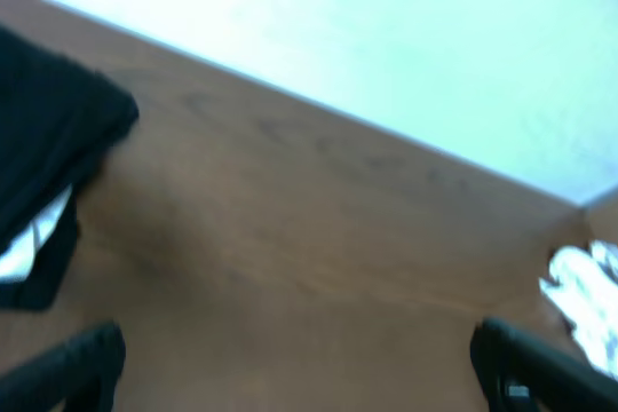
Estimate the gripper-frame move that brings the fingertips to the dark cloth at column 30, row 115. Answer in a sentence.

The move is 7.9 in to the left, 0.5 in up and 8.0 in forward.

